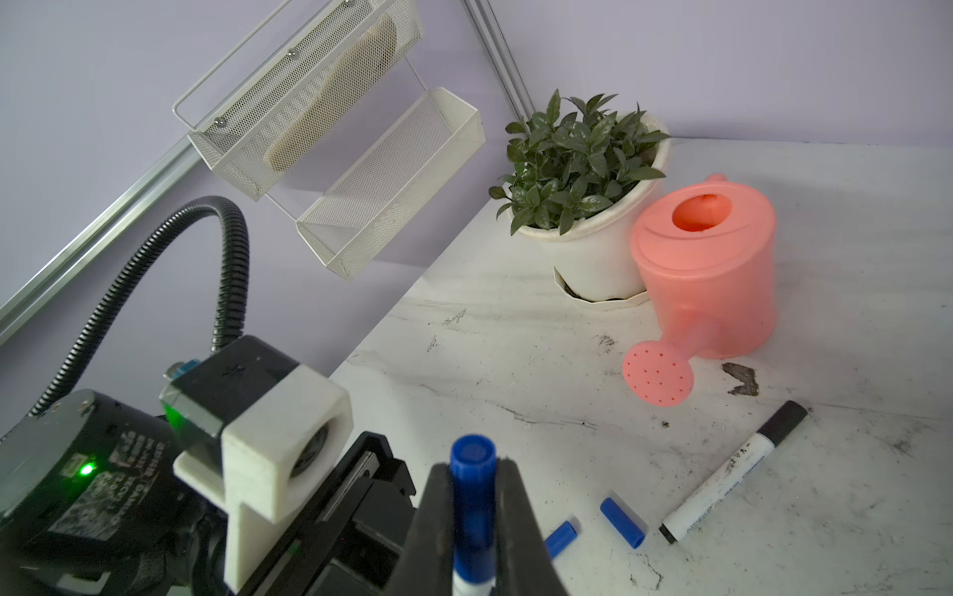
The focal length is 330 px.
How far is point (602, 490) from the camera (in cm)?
30.0
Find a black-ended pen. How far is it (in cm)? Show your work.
Pixel: (776, 429)
Opposite edges: (665, 537), (799, 404)
Size in the image = sqrt((799 - 665)^2 + (537 - 404)^2) = 189 px
Physical size: about 13.7 cm
Depth = focal length * physical size / size in the image = 330 * 13.7 / 189 = 23.9 cm
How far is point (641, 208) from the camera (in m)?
0.30
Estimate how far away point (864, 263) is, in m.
0.28
